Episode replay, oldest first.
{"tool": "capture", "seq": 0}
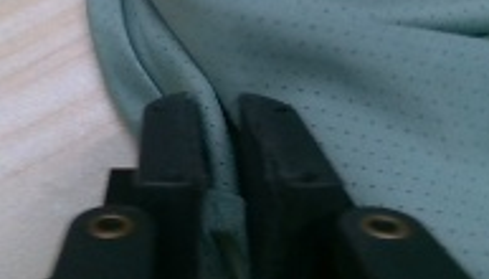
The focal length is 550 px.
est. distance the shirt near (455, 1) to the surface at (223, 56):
5.1 cm
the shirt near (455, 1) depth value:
12.0 cm
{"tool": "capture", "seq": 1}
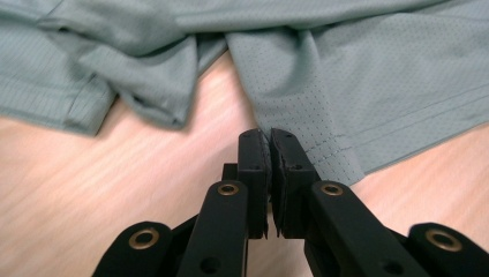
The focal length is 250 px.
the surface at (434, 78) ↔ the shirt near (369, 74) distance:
3.8 cm
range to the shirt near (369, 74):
13.0 cm
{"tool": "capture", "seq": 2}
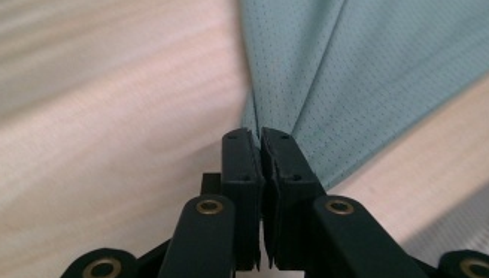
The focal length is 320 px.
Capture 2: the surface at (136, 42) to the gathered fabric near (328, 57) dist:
10.2 cm
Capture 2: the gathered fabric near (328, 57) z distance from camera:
17.0 cm
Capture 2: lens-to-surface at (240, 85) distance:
17.1 cm
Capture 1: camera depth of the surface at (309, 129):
10.2 cm
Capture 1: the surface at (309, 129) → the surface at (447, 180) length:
8.1 cm
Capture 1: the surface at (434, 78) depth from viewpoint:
13.4 cm
